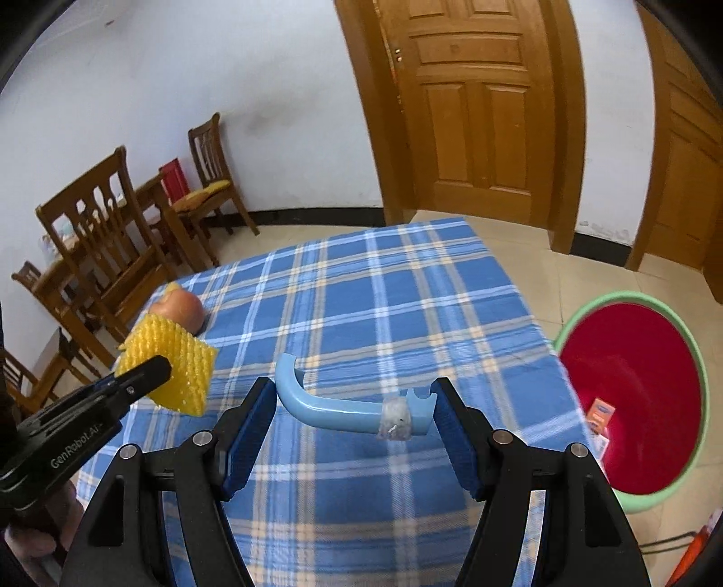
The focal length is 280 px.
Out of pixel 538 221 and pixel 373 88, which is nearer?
pixel 373 88

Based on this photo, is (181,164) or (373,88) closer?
(373,88)

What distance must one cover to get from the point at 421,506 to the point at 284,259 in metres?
0.34

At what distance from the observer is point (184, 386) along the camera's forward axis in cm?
16.1

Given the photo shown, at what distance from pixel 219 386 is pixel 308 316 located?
119 mm

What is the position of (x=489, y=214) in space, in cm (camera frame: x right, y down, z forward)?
(73.0, -51.2, 133.3)

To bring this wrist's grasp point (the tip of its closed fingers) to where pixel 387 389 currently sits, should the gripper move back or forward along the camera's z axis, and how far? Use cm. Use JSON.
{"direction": "forward", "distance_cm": 8.4}

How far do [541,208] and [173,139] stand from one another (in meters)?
2.57

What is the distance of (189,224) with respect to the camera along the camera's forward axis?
54.97 inches

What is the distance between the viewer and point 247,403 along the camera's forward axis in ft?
0.30

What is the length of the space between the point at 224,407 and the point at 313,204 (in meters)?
1.55

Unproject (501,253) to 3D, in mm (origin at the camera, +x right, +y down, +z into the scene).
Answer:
(674, -255, 1144)

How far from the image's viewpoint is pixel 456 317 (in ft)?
0.82

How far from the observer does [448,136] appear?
3.766 feet

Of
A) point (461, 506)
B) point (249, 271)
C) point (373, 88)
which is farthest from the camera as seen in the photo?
point (373, 88)

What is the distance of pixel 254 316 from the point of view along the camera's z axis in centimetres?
31.3

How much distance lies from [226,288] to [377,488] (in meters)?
0.33

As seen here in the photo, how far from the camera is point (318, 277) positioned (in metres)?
0.34

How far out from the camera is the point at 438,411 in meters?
0.10

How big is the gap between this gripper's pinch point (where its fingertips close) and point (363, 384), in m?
0.10

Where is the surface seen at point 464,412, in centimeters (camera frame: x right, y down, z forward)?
(3.8, 3.6, 8.7)

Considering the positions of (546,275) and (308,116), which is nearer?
(546,275)

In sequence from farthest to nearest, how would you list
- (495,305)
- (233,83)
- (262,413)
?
(233,83)
(495,305)
(262,413)

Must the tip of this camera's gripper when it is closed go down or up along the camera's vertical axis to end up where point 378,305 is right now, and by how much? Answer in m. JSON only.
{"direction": "up", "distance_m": 0.040}

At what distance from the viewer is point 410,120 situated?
1176mm

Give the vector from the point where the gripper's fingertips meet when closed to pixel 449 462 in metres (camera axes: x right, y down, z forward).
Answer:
(0.062, 0.066, 0.031)

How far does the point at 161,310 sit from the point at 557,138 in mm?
1486
